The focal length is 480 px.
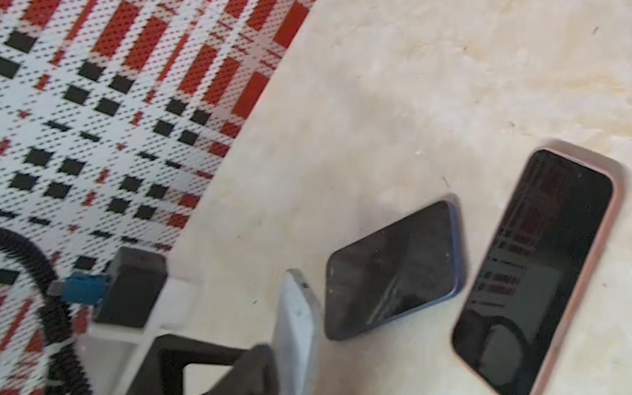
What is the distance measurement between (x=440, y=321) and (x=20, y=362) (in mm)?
622

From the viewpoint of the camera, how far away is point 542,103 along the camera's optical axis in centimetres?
33.2

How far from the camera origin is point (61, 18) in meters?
0.63

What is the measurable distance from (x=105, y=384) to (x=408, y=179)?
0.771 feet

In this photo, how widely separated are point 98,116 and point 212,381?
1.121ft

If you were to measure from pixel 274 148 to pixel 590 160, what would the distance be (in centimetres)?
40.1

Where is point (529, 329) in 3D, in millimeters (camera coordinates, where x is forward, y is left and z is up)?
(295, -134, -80)

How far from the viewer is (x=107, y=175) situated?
2.395ft

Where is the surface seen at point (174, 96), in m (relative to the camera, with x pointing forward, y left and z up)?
(0.717, 0.178, 0.132)

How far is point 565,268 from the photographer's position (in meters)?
0.28

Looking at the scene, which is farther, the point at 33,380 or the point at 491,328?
the point at 33,380

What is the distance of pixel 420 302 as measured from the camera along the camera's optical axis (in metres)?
0.37

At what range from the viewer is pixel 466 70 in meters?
0.40

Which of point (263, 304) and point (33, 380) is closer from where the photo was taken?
point (263, 304)

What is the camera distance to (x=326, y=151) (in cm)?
53.6

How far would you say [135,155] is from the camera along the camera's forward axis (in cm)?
73.2

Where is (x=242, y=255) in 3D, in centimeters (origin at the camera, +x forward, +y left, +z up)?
(60.2, 7.2, -5.6)

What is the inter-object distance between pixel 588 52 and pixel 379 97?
0.747ft

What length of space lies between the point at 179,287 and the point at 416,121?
22.9cm

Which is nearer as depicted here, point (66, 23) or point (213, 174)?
point (66, 23)

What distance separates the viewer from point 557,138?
0.32 metres

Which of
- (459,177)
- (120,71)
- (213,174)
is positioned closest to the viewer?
(459,177)

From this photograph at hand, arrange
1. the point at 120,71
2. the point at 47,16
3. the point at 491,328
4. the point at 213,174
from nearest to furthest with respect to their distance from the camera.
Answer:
the point at 491,328, the point at 47,16, the point at 120,71, the point at 213,174
